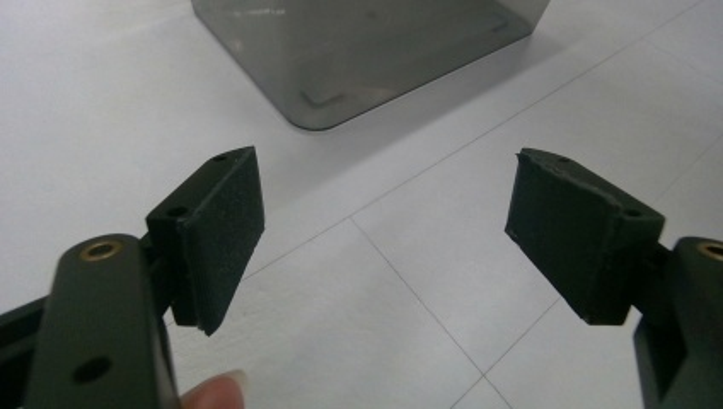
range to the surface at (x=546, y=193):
9.4 cm
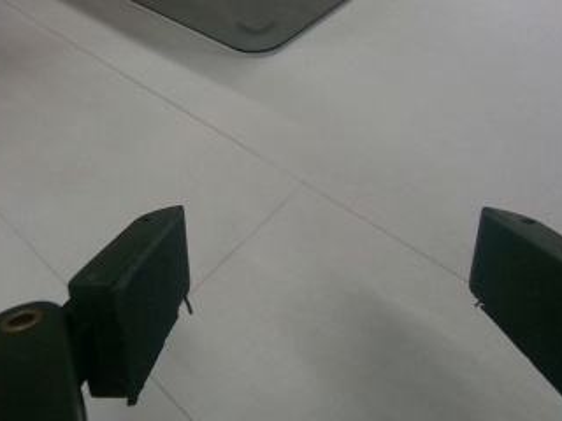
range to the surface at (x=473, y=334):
12.6 cm
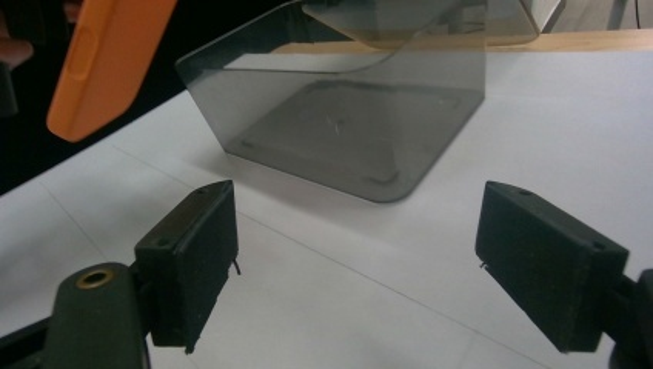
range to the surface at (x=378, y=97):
18.0 cm
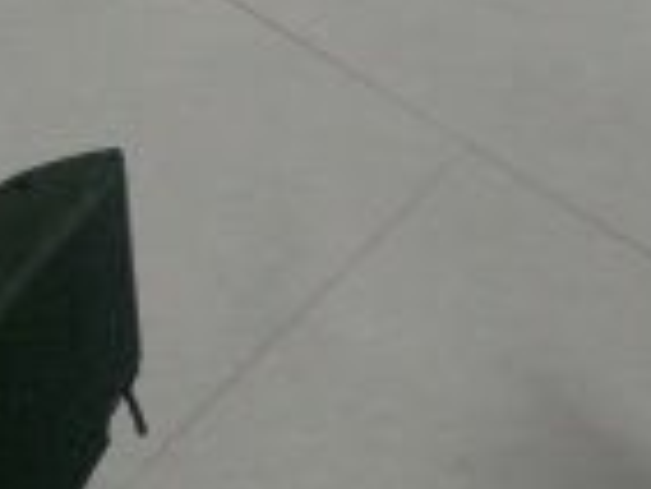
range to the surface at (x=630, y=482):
13.7 cm
